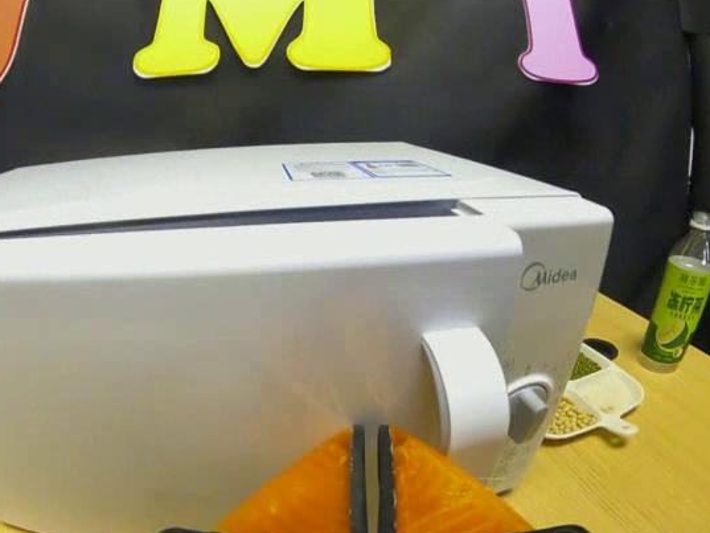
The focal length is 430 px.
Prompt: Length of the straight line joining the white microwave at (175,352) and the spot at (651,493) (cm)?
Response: Estimated: 34 cm.

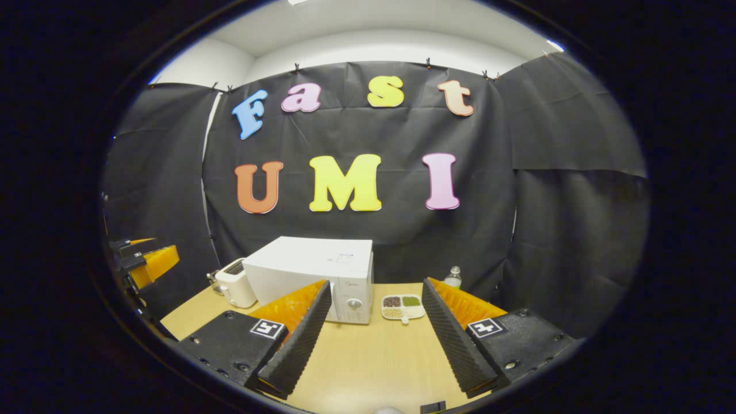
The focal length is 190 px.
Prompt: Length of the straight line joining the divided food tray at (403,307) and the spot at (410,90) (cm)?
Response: Estimated: 121 cm.

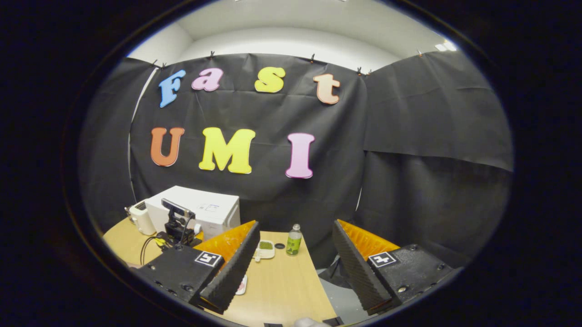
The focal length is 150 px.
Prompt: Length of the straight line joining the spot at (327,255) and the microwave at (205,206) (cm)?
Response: Estimated: 109 cm.

